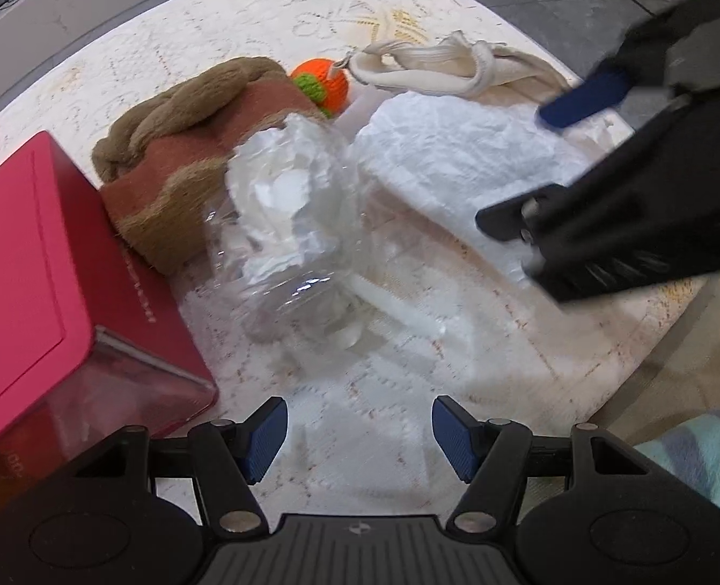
How much more distant than point (62, 193) is point (619, 406)? 85 millimeters
What's the range from the camera to point (649, 375)? 202 millimeters
Is it point (623, 322) or point (229, 79) that's farther from the camera? point (623, 322)
Give the depth of point (633, 378) relative to the camera. 201 millimeters
What's the length of the vector from point (633, 378) to point (649, 375)? 17 millimeters
